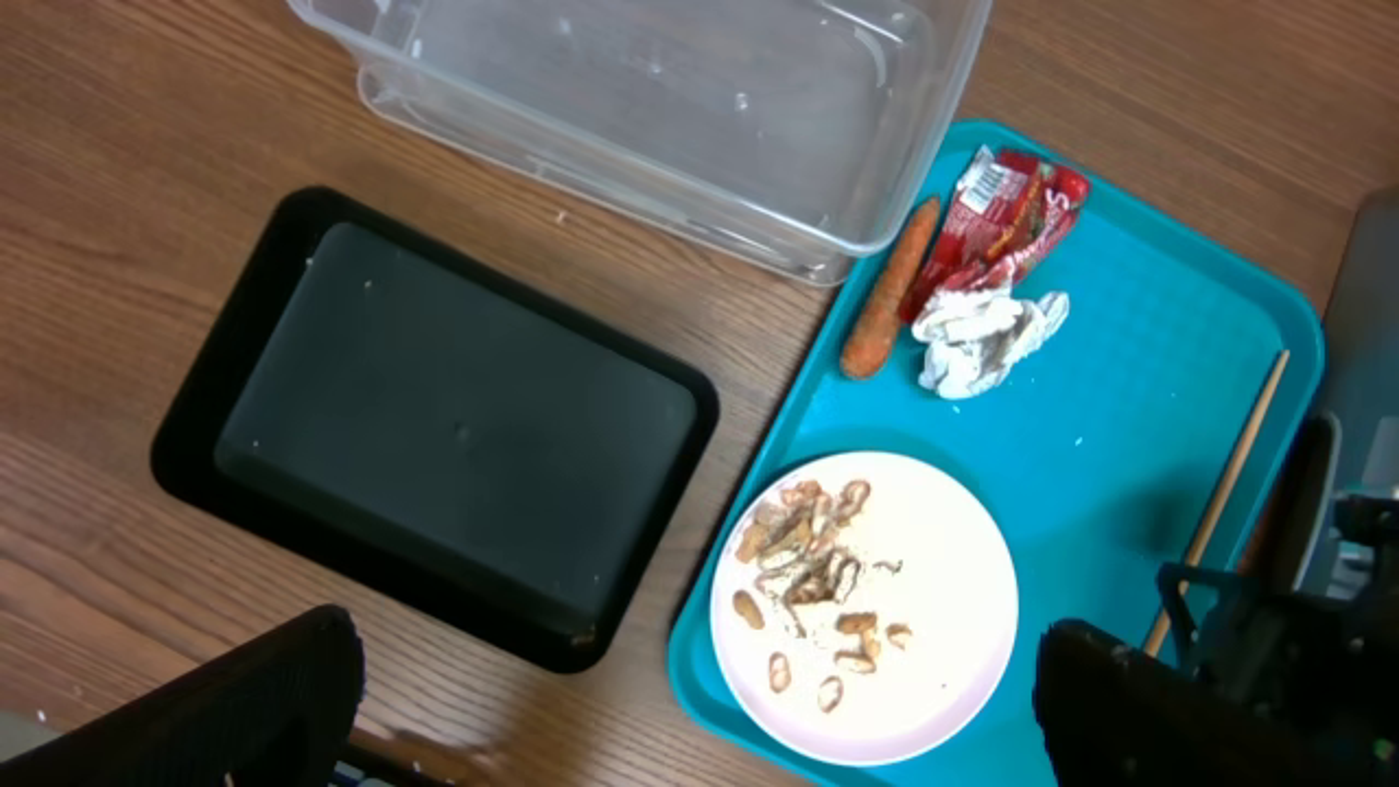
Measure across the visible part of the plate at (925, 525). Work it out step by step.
Actual size ≈ 18.6 cm
Opposite edges: (754, 719), (973, 499)
Size in pixels = √((973 − 754)² + (719 − 499)²) = 310 px
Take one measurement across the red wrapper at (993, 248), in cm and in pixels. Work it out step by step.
Actual size ≈ 5.8 cm
Opposite edges: (945, 225), (1032, 266)
Size in pixels = √((1032 − 945)² + (266 − 225)²) = 96 px
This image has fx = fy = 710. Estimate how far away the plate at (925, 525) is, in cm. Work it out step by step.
Distance = focal length × actual size ÷ size in pixels = 710 × 18.6 ÷ 310 = 42.6 cm
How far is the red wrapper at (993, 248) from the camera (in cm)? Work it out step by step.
Distance = focal length × actual size ÷ size in pixels = 710 × 5.8 ÷ 96 = 42.9 cm
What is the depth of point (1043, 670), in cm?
9.5
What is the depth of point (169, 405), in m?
0.41
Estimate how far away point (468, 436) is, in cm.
42.3
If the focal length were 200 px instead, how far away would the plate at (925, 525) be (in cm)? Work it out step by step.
Distance = focal length × actual size ÷ size in pixels = 200 × 18.6 ÷ 310 = 12.0 cm
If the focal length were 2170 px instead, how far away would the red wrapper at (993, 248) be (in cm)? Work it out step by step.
Distance = focal length × actual size ÷ size in pixels = 2170 × 5.8 ÷ 96 = 131.1 cm
